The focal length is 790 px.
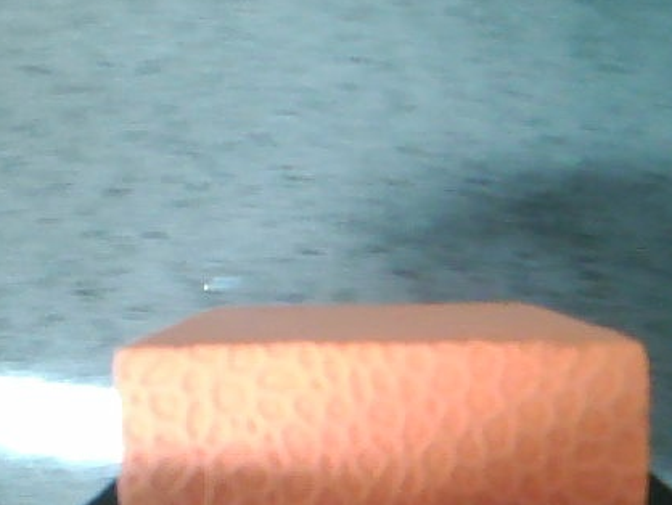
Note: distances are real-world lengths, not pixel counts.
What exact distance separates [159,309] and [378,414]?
5.15 inches

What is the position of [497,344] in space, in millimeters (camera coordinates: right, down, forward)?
(18, 10, 88)

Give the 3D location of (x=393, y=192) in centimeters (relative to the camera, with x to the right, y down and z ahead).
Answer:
(1.4, -1.5, 20.0)

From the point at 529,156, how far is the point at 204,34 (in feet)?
0.289

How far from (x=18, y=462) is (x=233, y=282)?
0.247ft

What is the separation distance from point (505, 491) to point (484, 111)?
0.129 metres

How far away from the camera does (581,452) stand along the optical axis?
0.086 m

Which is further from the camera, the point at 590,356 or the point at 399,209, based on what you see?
the point at 399,209

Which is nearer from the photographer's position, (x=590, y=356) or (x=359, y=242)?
(x=590, y=356)

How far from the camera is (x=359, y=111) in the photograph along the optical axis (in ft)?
0.662

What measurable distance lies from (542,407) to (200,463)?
0.039 m

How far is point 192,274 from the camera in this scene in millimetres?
207

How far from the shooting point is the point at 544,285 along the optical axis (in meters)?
0.195

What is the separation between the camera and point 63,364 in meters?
0.212

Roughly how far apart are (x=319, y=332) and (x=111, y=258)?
0.124 metres

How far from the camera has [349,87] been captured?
20.2 centimetres

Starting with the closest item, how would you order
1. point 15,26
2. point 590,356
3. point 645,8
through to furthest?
1. point 590,356
2. point 645,8
3. point 15,26

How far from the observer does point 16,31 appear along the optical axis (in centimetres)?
21.4

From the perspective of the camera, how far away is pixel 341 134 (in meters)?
0.202

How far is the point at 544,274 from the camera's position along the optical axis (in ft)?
0.640

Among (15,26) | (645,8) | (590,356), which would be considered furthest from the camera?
(15,26)

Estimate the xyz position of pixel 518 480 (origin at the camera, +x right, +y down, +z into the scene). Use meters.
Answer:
(0.020, 0.025, 0.086)

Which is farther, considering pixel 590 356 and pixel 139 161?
pixel 139 161
